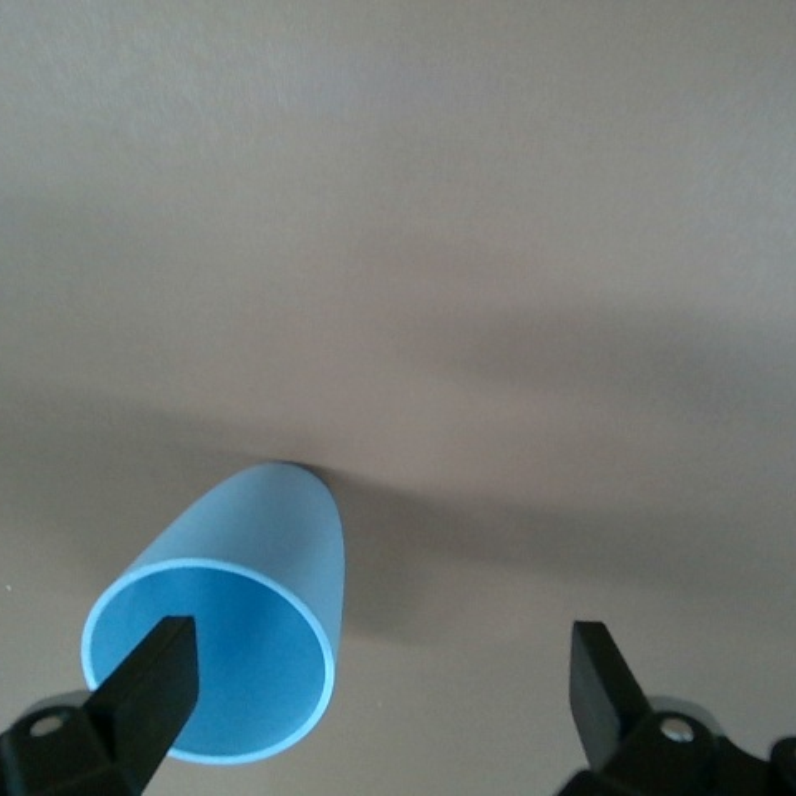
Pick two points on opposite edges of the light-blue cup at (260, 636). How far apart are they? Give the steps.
True span ≈ 7.7 cm
Edge pixels: (158, 538), (328, 701)
Span in the image = sqrt((328 - 158)^2 + (701 - 538)^2) = 236 px
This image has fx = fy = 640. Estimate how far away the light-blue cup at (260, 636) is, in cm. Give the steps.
Depth = focal length * true span / span in the image = 640 * 7.7 / 236 = 20.9 cm
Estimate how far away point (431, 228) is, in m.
0.26
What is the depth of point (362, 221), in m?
0.26
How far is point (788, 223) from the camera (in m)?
0.26
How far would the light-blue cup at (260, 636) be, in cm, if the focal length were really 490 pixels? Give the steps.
Depth = focal length * true span / span in the image = 490 * 7.7 / 236 = 16.0 cm
